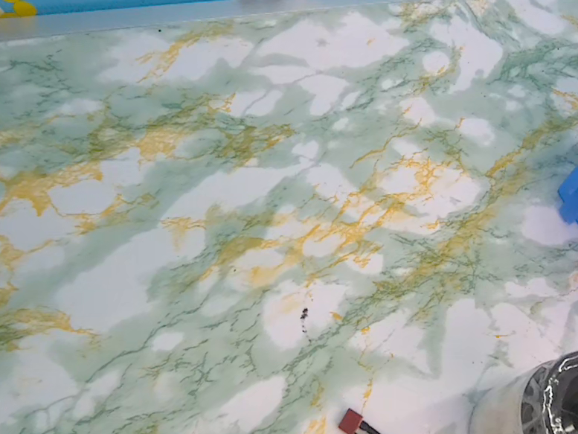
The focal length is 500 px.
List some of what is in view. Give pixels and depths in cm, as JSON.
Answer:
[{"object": "black lid", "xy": [562, 426], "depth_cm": 21.4}]

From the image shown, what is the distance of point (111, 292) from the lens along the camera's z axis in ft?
1.171

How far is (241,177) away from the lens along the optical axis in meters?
0.396

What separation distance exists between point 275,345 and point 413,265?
0.375ft

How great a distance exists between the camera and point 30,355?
0.340 m

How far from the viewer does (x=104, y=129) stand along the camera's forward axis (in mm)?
410

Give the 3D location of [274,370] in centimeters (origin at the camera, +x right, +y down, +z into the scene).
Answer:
(-0.7, 9.4, 33.5)

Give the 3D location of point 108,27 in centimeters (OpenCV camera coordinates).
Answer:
(-13.3, -13.8, 45.5)

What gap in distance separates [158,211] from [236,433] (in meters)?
0.152

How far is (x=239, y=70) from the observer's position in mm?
439

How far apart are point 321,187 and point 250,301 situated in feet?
0.323

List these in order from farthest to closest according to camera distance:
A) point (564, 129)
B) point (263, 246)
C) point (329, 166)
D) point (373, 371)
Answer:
point (564, 129)
point (329, 166)
point (263, 246)
point (373, 371)

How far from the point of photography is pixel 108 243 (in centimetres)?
37.2

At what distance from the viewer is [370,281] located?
362mm

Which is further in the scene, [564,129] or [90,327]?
[564,129]

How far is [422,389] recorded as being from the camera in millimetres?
329

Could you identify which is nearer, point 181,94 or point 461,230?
point 461,230

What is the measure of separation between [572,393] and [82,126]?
0.366 m
